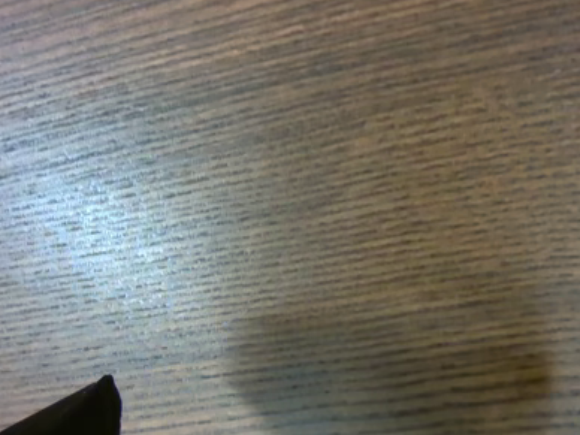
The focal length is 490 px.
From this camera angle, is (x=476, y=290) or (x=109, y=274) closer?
(x=476, y=290)

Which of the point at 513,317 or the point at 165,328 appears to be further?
the point at 165,328

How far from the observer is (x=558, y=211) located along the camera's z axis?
10.1 cm

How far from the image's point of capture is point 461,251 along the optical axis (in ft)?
0.35

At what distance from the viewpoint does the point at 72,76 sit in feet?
0.43

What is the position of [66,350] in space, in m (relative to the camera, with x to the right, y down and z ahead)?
(-0.059, 0.035, 0.136)

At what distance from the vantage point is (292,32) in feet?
0.38

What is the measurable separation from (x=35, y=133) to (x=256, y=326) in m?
0.08

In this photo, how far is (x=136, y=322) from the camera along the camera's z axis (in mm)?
130

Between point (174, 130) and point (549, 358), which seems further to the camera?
point (174, 130)

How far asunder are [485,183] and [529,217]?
0.041ft

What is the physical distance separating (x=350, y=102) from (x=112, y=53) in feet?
0.20

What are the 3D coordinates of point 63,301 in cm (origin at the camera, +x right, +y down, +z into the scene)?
(-5.9, 2.2, 13.5)

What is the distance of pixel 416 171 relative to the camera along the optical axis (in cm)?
10.9

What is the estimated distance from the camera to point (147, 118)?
5.00 inches

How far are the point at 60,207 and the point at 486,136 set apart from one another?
10.9cm

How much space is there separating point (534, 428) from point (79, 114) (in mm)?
135

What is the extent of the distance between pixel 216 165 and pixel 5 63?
0.06m

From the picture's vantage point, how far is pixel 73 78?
13.2cm

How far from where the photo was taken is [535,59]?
3.98 inches

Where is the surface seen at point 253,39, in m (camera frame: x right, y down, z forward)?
(-0.008, -0.042, 0.119)
